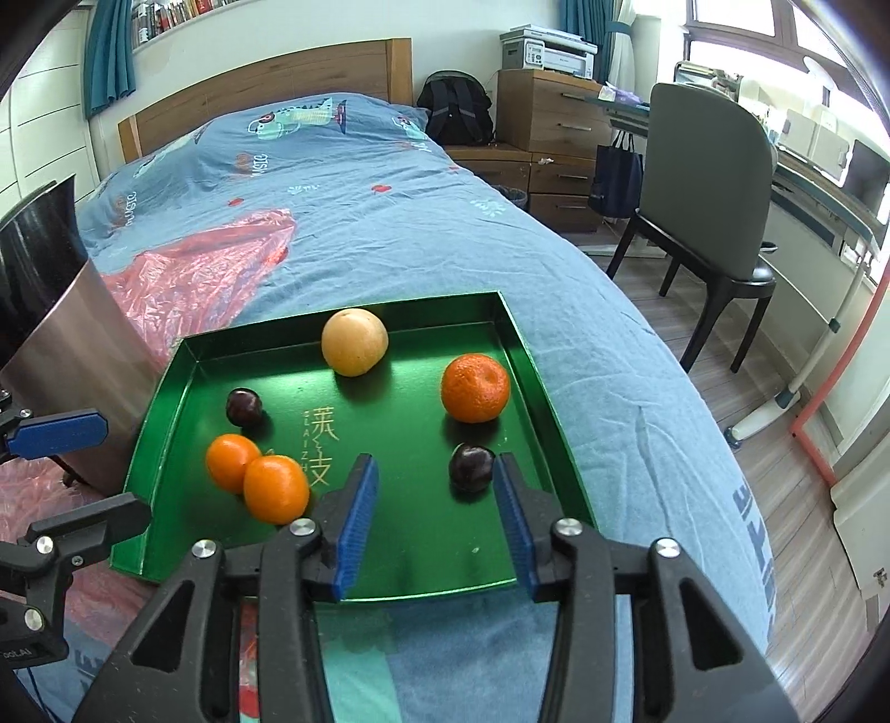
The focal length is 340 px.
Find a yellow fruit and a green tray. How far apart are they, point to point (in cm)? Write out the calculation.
Yellow fruit: pixel (354, 335), depth ≈ 24.0 cm
Green tray: pixel (431, 543), depth ≈ 17.6 cm
Difference across the image ≈ 13.5 cm
Depth difference = 24.0 - 17.6 = 6.4 cm
Straight-line distance = √(difference across the image² + depth difference²) = √(13.5² + 6.4²) = 14.9 cm
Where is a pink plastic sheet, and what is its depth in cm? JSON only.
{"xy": [193, 285], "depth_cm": 35.8}
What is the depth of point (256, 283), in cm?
35.6
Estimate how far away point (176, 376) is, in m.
0.244
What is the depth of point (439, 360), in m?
0.269
